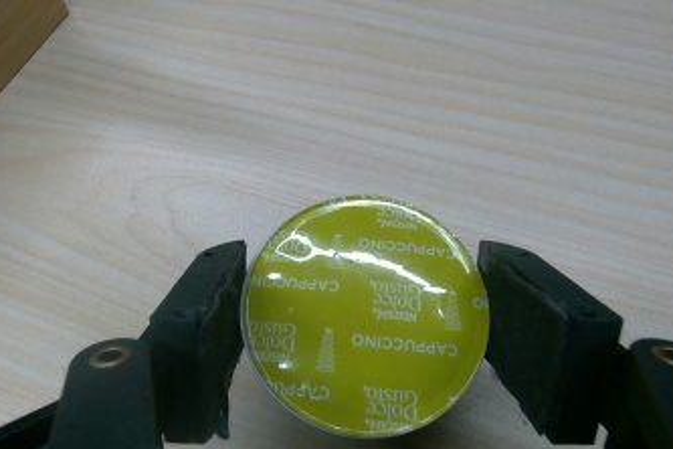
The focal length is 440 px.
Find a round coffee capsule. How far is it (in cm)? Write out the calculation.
Position in the image: (366, 316)
Edge pixels: (243, 316), (488, 316)
Size in the image = 488 − 243 = 245 px
True size ≈ 4.5 cm
Depth = focal length × true size ÷ size in the image = 440 × 4.5 ÷ 245 = 8.1 cm
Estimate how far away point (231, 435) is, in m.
0.114
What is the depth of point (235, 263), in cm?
8.6
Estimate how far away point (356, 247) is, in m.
0.085
